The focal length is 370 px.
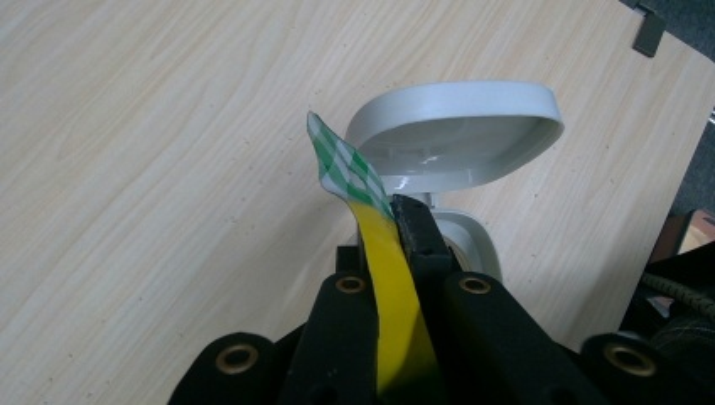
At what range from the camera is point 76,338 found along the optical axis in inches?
9.42

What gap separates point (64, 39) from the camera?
11.00 inches

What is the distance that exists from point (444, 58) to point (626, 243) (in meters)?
0.216

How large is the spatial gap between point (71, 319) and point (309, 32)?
0.273 meters

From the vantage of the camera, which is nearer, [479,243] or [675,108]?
[479,243]

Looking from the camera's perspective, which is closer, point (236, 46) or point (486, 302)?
point (486, 302)

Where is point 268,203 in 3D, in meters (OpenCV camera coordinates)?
(-0.066, 0.000, 0.271)

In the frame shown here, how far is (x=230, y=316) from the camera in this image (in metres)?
0.252

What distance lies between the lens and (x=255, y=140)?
0.280 m

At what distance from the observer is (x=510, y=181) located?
29.7 cm

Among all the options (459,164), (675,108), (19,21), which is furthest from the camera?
(675,108)

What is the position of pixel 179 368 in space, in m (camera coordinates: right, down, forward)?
(-0.119, 0.111, 0.243)

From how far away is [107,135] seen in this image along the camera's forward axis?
0.880 ft

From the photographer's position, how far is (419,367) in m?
0.064

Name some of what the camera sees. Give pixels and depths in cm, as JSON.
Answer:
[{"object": "open-lidded white container", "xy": [456, 134], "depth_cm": 14.0}]

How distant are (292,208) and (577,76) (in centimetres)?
27.6

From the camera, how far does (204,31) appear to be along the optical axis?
29.4 centimetres

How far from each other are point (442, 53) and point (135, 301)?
1.000 feet
